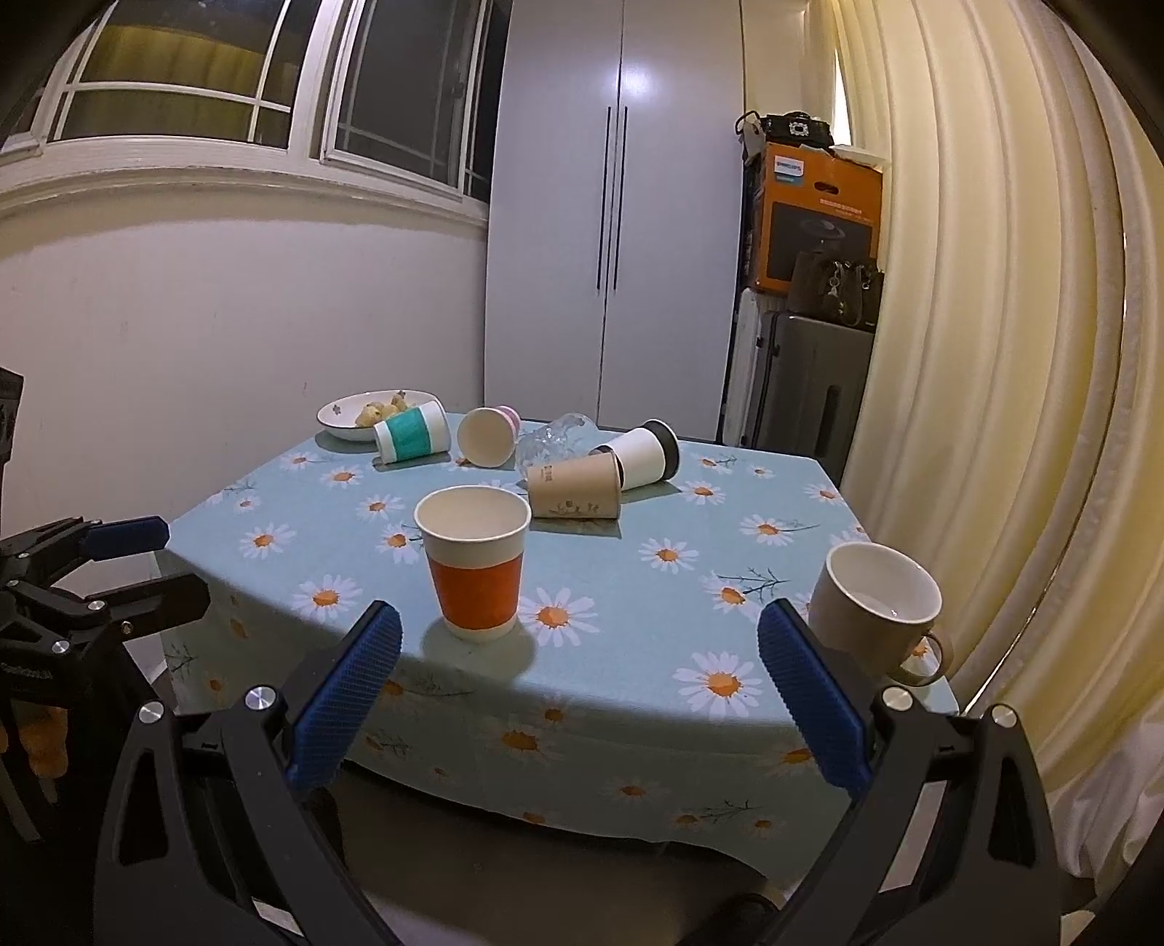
Query: Suppose the robot is aiming for the mug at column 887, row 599 but is positioned above the orange cup by mistake. To fix this, should it move left or right?
Result: right
Query: Suppose the image is rotated so its right edge becomes the top edge. Would the orange cup be above or below the mug?
Result: below
